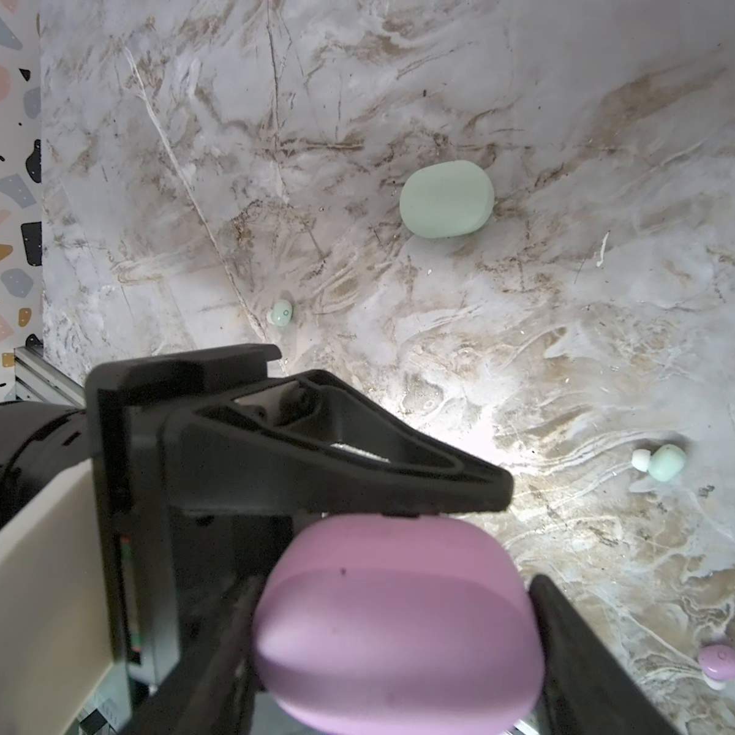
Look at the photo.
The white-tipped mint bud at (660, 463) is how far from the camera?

Around 23.8 centimetres

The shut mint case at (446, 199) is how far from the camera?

Around 25.7 centimetres

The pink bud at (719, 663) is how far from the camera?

Around 24.3 centimetres

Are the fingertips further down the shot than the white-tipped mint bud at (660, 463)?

Yes

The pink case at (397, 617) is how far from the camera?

Around 7.7 centimetres

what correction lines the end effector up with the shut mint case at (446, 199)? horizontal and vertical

3.4 centimetres right / 5.8 centimetres up

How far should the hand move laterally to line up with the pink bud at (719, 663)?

19.4 centimetres right

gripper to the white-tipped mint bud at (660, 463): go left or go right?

Right

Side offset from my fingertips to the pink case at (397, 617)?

0.1 centimetres right

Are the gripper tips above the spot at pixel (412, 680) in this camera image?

Yes

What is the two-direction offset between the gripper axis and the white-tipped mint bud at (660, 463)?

15.6 centimetres right / 6.8 centimetres down

